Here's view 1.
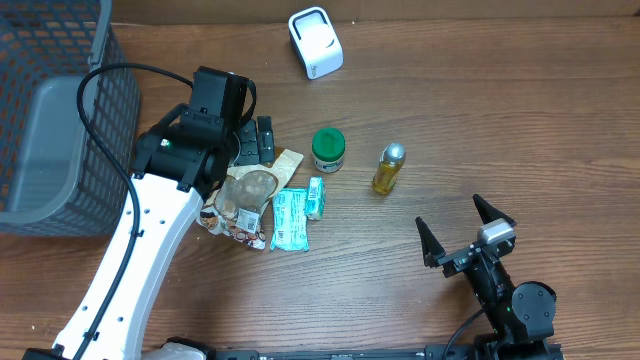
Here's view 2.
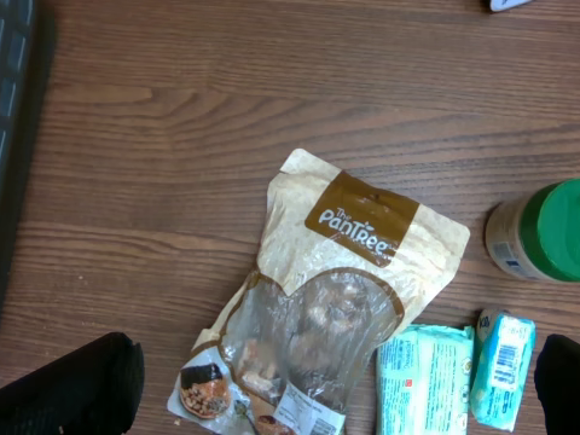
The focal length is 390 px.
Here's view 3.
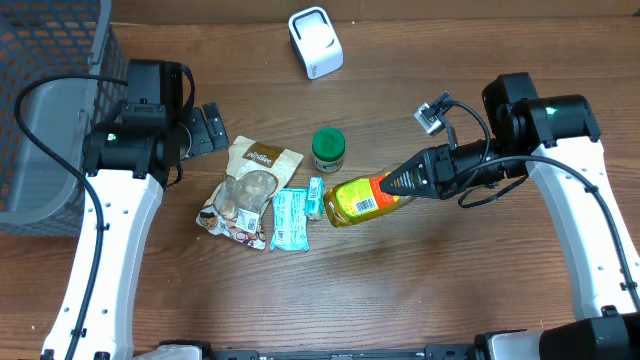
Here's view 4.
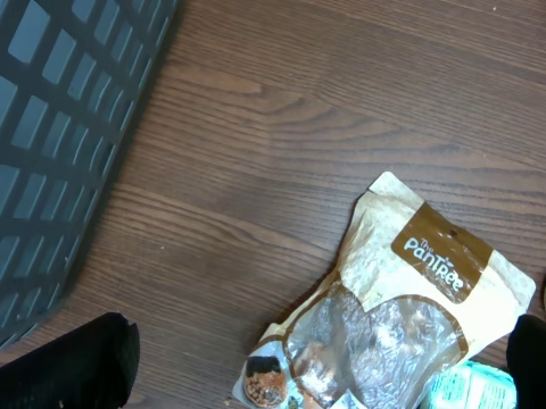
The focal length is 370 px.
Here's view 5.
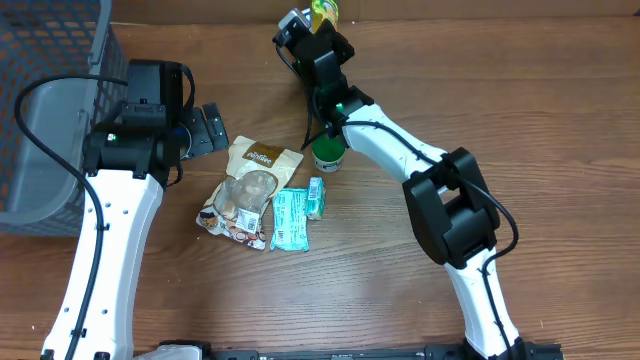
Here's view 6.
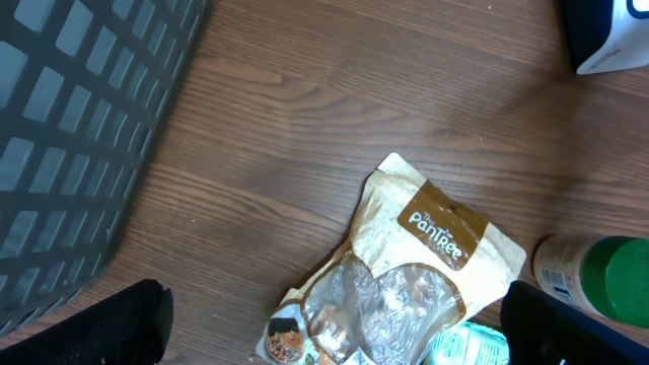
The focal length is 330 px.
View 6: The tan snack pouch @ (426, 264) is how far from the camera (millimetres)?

283 mm from the camera.

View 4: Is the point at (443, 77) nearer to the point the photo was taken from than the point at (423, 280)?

No

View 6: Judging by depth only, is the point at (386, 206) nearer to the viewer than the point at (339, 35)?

Yes

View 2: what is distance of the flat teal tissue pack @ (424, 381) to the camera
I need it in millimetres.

Estimated at 277 mm.

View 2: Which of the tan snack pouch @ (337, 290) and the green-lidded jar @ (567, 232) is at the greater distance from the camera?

the tan snack pouch

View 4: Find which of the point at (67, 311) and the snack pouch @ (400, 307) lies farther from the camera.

That's the point at (67, 311).

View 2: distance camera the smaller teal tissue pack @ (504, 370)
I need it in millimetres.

About 253 mm.

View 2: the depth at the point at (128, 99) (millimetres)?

It's about 353 mm away.

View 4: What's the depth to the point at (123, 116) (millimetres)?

289 mm, roughly.

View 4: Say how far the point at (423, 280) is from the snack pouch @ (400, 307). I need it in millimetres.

Around 27 mm.

